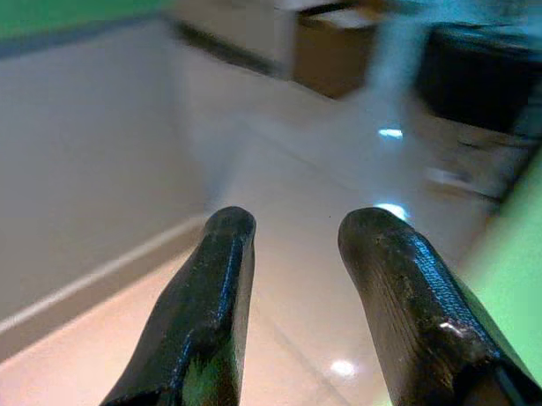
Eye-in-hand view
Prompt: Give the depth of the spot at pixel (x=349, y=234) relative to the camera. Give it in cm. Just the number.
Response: 8.8

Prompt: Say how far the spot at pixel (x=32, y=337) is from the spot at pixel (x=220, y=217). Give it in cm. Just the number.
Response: 94.8

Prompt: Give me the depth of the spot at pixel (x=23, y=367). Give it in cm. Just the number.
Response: 78.2

